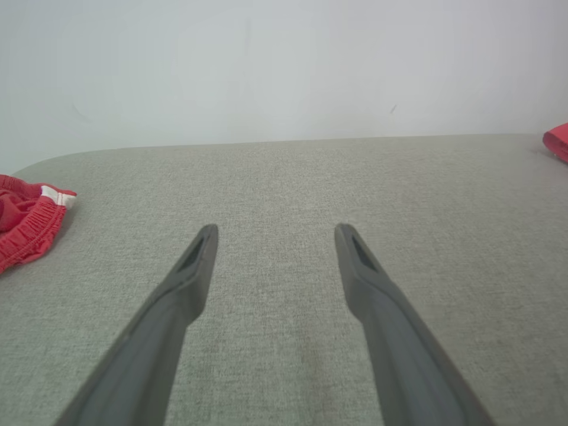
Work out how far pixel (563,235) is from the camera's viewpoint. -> 8.7 inches
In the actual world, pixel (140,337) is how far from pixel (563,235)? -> 11.8 inches
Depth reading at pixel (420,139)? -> 15.9 inches
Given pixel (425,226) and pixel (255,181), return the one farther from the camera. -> pixel (255,181)
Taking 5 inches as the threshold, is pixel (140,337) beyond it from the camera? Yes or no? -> no
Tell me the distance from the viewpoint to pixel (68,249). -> 8.3 inches
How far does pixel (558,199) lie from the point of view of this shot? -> 10.3 inches
